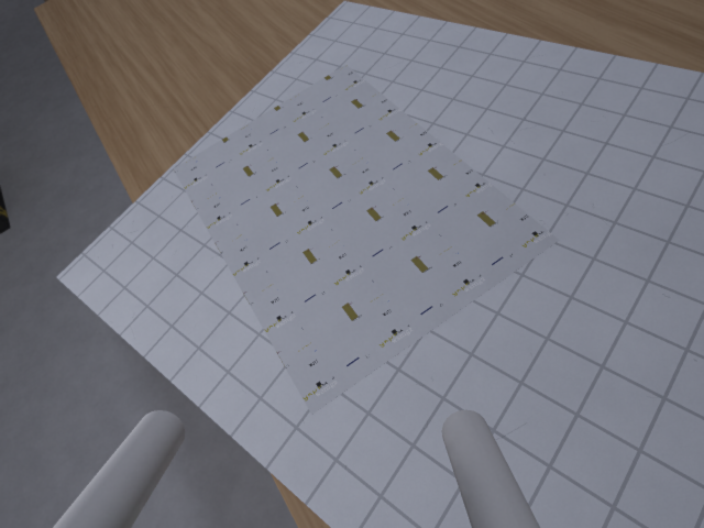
At what distance from the camera does point (274, 69) appear?
[A] 52.2 centimeters [B] 32.3 centimeters
-> A
Is point (351, 184) more in the foreground than point (602, 484)?
[A] Yes [B] No
-> B
Can you measure point (586, 149) to point (602, 484)?
[A] 24.5 centimeters [B] 49.0 centimeters
-> A
How far is point (526, 248) from where the picture was taken?
[A] 126.2 centimeters [B] 65.1 centimeters [C] 33.6 centimeters
-> C
